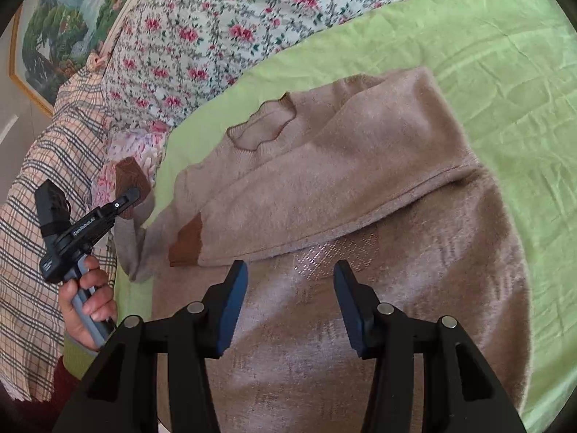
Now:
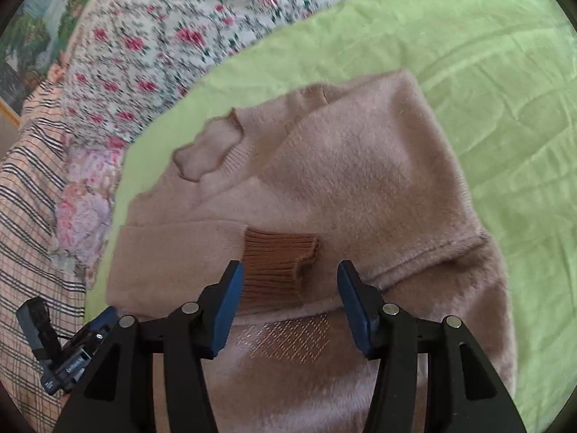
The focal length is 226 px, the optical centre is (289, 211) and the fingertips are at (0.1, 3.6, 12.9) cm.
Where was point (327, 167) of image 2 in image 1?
[370, 130]
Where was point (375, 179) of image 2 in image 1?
[405, 136]
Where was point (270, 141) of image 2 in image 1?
[320, 119]
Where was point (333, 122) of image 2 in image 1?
[374, 100]
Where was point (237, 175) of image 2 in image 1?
[292, 143]
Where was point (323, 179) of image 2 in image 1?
[367, 139]
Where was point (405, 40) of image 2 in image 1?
[424, 42]
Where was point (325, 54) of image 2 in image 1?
[360, 53]
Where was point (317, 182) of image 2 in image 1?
[363, 141]
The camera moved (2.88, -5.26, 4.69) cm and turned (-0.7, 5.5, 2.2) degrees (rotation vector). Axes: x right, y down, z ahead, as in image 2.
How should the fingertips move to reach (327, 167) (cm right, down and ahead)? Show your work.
Match in image 1: (370, 130)
Lens distortion: too large to triangulate
Estimated depth: about 15.9 cm
Right of the camera = (x - centre x) * depth / focal length = (327 - 289) * 15.9 / 226 = 2.7 cm
Down from the camera = (y - centre y) * depth / focal length = (167 - 211) * 15.9 / 226 = -3.1 cm
Offset = (right, down, depth) - fingertips = (2.7, -3.1, 15.9) - (0.1, 3.6, 12.9) = (2.6, -6.7, 3.0) cm
Would the fingertips close on that exact spot? no
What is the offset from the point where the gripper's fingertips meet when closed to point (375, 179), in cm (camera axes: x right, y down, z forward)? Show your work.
Match in image 1: (405, 136)
Lens distortion: too large to triangulate
Estimated depth: about 13.8 cm
Right of the camera: about 5.6 cm
Down from the camera: about -2.1 cm
Offset = (right, down, depth) - fingertips = (5.6, -2.1, 13.8) - (0.1, 3.6, 12.9) = (5.5, -5.7, 0.9) cm
Would the fingertips close on that exact spot? no
